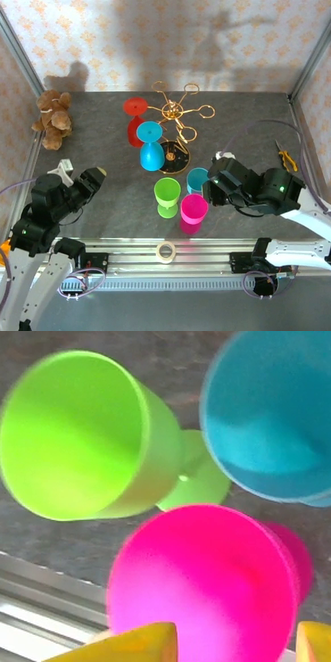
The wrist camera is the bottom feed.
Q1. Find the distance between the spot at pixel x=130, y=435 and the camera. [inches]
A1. 11.6 inches

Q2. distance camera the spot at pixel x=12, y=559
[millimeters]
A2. 439 millimeters

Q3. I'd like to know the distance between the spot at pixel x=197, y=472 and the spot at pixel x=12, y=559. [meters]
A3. 0.195 meters

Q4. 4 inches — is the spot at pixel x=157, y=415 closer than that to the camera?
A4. nope

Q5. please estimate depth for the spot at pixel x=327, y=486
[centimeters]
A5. 17.7 centimeters

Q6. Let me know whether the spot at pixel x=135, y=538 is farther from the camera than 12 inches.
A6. nope

